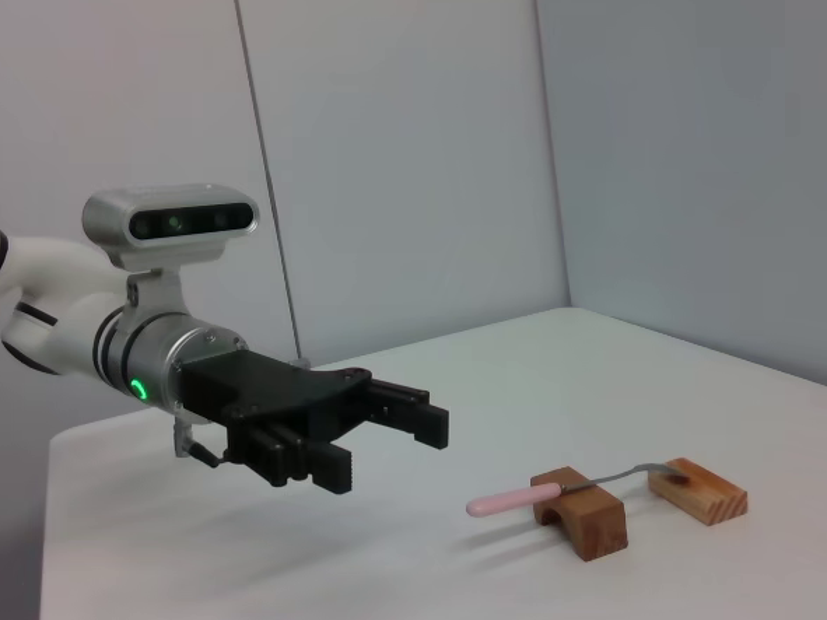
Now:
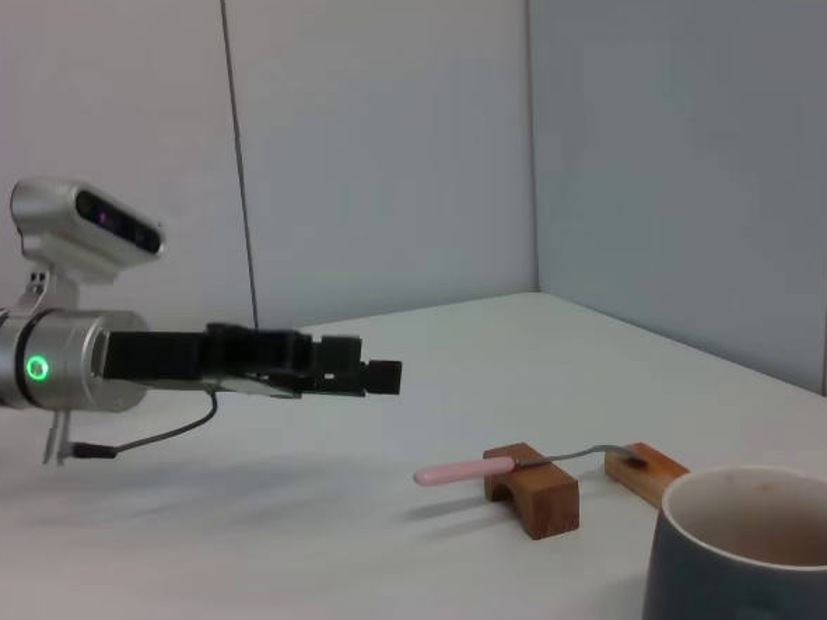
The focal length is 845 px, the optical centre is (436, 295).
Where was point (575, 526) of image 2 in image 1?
[624, 545]
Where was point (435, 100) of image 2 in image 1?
[456, 130]
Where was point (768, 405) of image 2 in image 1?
[805, 409]
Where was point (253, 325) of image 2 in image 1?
[299, 362]
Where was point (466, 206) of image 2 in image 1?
[494, 230]
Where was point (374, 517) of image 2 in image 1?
[431, 548]
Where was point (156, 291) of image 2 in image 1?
hidden
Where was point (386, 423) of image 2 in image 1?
[435, 453]
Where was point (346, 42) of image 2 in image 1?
[366, 84]
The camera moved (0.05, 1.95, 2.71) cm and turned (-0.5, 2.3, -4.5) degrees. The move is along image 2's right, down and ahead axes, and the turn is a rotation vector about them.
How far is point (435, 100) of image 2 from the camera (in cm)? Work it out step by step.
In image 1: (456, 130)
Lens distortion: small
With the camera's turn undone = (456, 130) rotated by (0.5, -2.3, 4.5) degrees = (435, 123)
Shift in y = 123 - 100 = 23 px
Pixels from centre = 123 - 295 = -172 px
Depth = (focal length · move down - pixels from centre · move ahead) / shift = (845 · 1.95 - (-172) · 2.71) / 23 = (1647.75 - (-466.12)) / 23 = 2113.87 / 23 = 91.9 cm
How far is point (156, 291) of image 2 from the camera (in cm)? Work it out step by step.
In image 1: hidden, so can't triangulate
Estimated depth ≈ 85.6 cm
